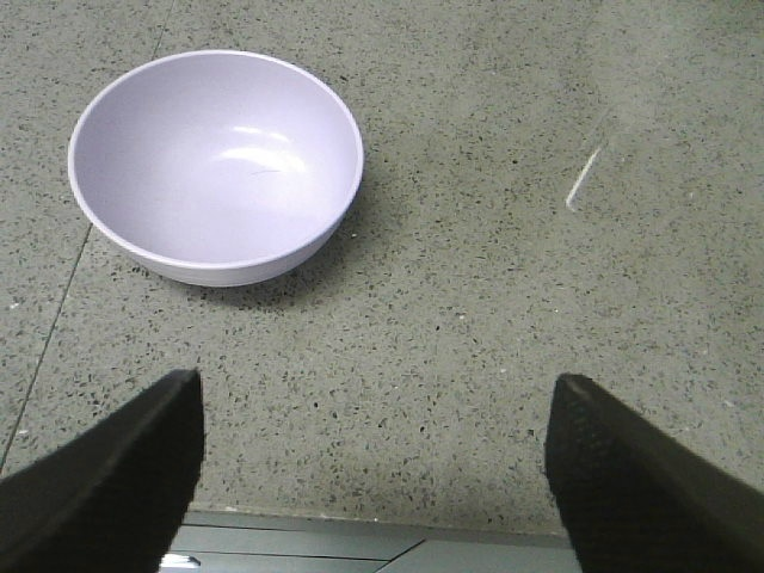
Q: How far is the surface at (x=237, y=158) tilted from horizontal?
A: 25 degrees
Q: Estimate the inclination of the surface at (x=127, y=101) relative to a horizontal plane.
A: 65 degrees
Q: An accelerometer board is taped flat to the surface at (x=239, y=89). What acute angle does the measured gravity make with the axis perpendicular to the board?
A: 63 degrees
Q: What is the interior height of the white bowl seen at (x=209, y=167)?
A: 48mm
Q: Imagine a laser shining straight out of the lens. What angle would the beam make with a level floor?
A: 60 degrees
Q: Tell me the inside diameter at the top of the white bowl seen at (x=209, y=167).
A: 126mm
